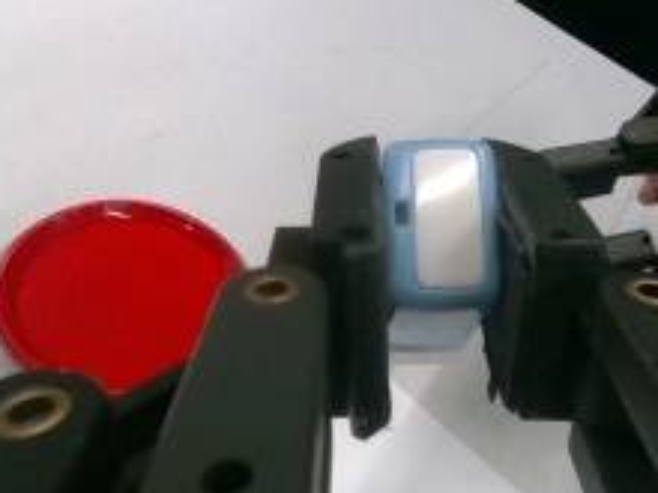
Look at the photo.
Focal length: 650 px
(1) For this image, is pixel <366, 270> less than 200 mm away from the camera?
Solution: Yep
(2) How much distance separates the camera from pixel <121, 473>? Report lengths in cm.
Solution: ~6.8 cm
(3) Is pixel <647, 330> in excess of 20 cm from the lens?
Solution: Nope
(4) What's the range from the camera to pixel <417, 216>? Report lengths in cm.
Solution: ~9.7 cm
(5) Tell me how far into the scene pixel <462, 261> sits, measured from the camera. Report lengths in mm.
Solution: ~95 mm
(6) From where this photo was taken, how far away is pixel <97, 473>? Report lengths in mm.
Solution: ~61 mm
